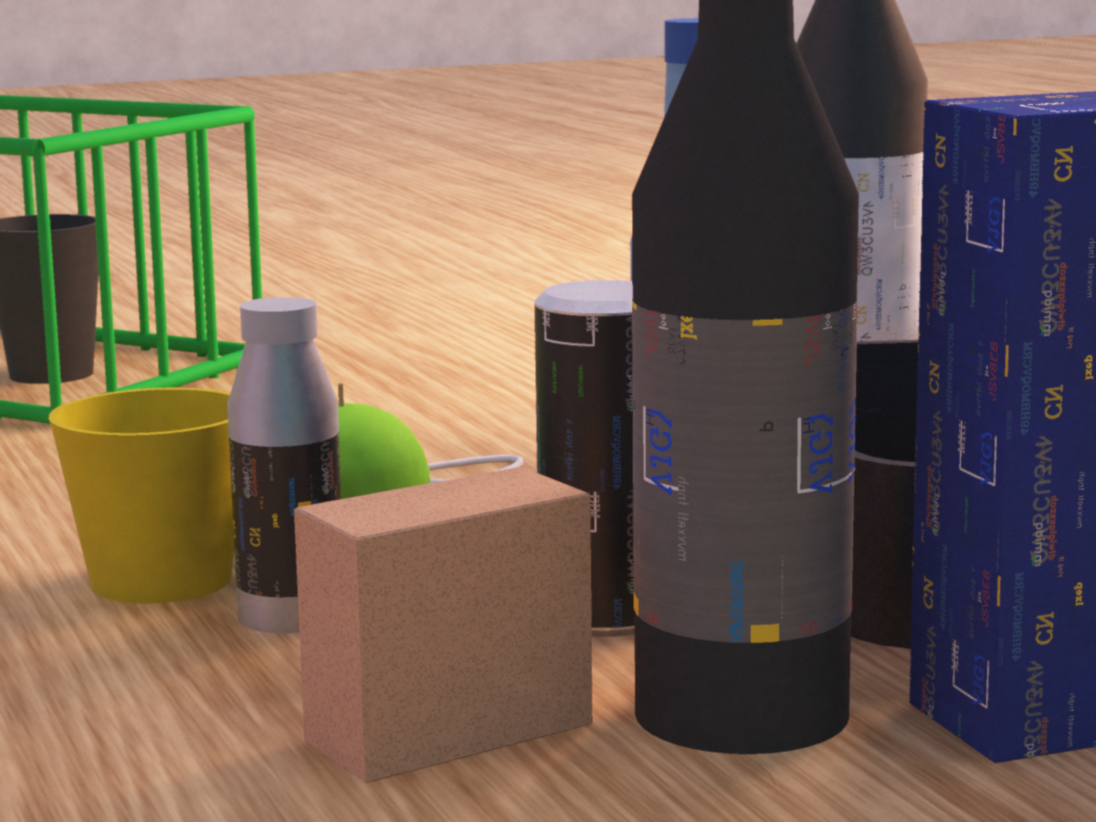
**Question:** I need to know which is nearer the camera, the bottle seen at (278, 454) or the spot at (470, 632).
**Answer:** the spot at (470, 632)

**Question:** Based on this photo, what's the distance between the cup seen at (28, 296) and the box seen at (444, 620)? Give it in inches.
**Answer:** 25.3 inches

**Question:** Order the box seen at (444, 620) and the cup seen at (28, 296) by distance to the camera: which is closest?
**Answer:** the box

